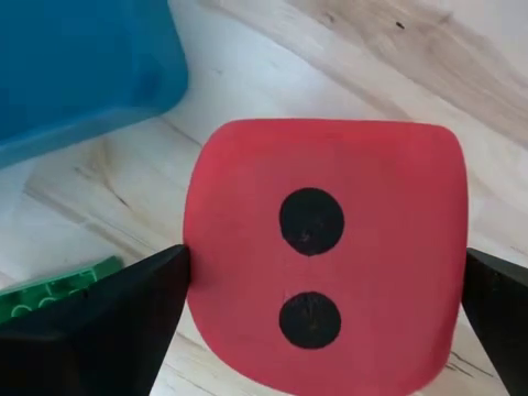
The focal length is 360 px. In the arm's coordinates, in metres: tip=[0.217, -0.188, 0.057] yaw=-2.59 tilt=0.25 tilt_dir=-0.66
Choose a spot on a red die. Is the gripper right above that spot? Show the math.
Red die: at (322, 253)
Going straight down, the gripper lands at: (325, 261)
Gap right in the image ≈ 0.000 m
Gap up in the image ≈ 0.006 m
Image right, in the arm's axes = (cos(yaw), sin(yaw)) = (cos(-2.59), sin(-2.59)) = (-0.852, -0.524)
Image up, in the arm's axes = (-sin(yaw), cos(yaw)) = (0.524, -0.852)
Move = gap right × image right + gap up × image up = 0.000 × (-0.852, -0.524) + 0.006 × (0.524, -0.852) = (0.003, -0.005) m
Target = tip + move = (0.217, -0.188) + (0.003, -0.005) = (0.220, -0.193) m
Length of the move = √(0.003² + (-0.005)²) = 0.006 m
Lined up (within 0.02 m)? 0.006 < 0.02, so yes
